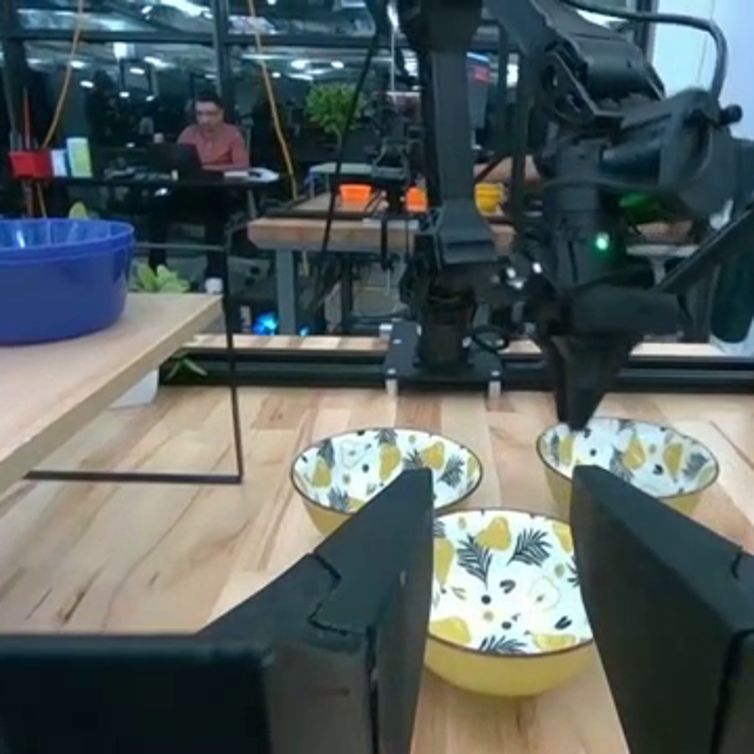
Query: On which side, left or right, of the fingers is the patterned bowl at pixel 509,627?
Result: Right
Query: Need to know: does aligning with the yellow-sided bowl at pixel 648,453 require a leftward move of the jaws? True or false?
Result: False
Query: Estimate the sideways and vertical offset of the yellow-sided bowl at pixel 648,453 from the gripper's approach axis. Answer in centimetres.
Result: Right 14.1 cm; down 16.9 cm
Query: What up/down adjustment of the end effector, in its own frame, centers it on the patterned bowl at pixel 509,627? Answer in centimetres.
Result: Down 19.4 cm
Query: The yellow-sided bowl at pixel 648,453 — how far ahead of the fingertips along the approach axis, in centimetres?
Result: Approx. 36.6 cm
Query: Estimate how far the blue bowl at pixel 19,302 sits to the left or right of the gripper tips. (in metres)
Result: Left 0.230 m
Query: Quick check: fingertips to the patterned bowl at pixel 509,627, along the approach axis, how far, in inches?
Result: Approx. 8.0 in
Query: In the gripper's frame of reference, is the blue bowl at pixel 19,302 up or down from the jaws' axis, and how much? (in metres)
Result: Down 0.024 m
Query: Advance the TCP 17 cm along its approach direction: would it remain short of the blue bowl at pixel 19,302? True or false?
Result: True
